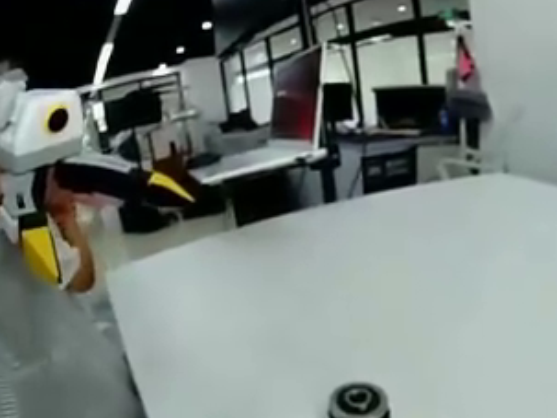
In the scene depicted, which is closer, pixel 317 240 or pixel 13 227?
pixel 13 227

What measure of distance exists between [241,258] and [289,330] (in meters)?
0.202

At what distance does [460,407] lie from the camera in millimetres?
223

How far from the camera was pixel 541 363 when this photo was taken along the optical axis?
24.7 cm

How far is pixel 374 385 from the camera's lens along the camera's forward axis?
0.779 ft

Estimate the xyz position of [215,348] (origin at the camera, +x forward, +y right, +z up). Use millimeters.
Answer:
(338, -59, -126)

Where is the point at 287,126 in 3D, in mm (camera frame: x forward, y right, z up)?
(886, 20, 192)

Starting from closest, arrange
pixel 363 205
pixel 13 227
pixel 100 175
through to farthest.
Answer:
pixel 13 227 < pixel 100 175 < pixel 363 205

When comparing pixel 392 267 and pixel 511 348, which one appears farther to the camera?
pixel 392 267

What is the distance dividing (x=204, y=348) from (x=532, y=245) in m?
0.450

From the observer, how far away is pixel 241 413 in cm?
25.4

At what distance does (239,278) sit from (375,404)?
10.94 inches

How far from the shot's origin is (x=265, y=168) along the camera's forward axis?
0.724m

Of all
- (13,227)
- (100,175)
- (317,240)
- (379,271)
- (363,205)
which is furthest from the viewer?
(363,205)

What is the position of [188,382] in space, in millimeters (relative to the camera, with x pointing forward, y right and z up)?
(296, -77, -141)

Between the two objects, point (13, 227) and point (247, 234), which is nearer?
point (13, 227)

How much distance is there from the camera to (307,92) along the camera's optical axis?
2.618 feet

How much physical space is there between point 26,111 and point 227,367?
0.276 m

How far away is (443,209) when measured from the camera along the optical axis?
654mm

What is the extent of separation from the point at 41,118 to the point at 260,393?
0.285m

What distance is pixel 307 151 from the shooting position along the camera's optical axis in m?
0.770

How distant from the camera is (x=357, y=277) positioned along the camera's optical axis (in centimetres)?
43.7

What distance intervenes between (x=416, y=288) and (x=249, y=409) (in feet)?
0.754
